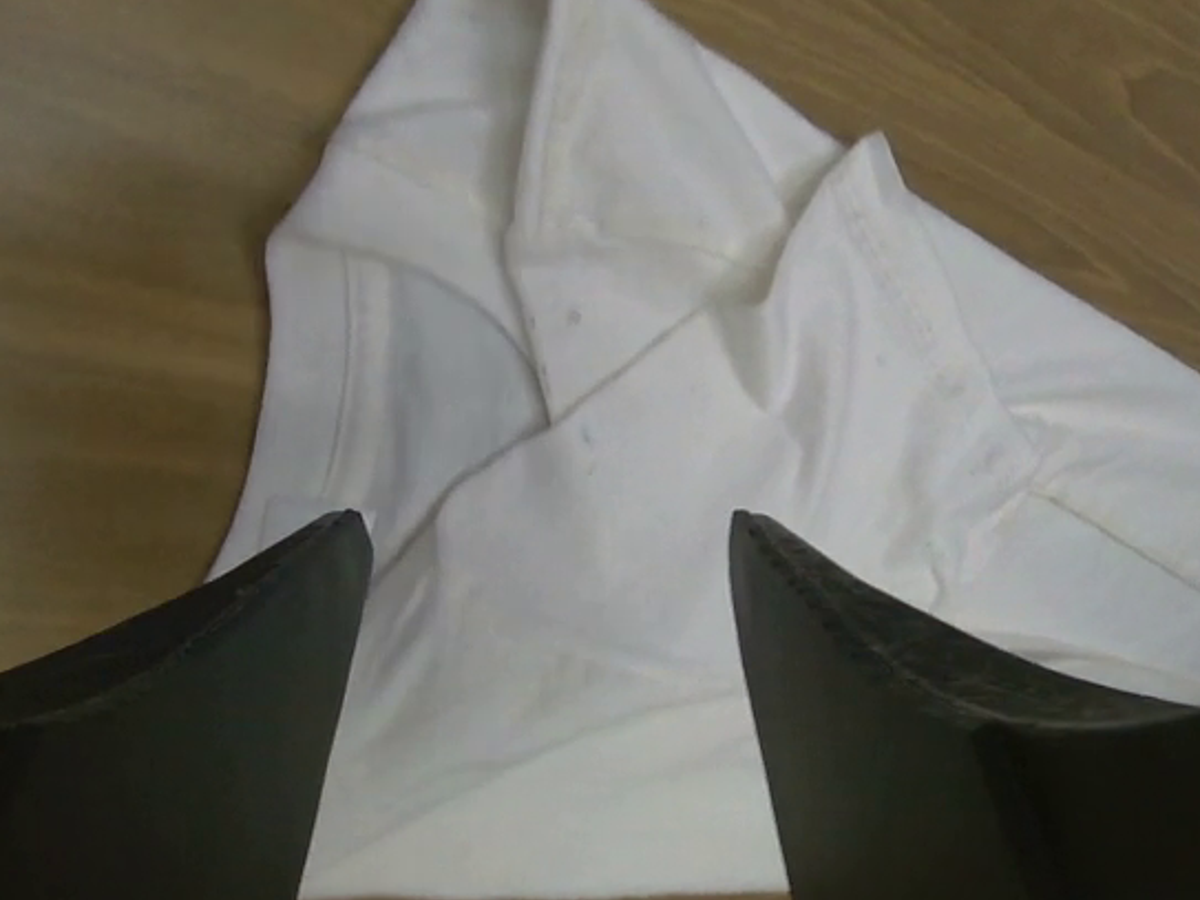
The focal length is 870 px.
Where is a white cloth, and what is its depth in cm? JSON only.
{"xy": [602, 306], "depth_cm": 24.9}
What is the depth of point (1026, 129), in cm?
31.5
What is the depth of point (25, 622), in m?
0.20
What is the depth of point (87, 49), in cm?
17.9
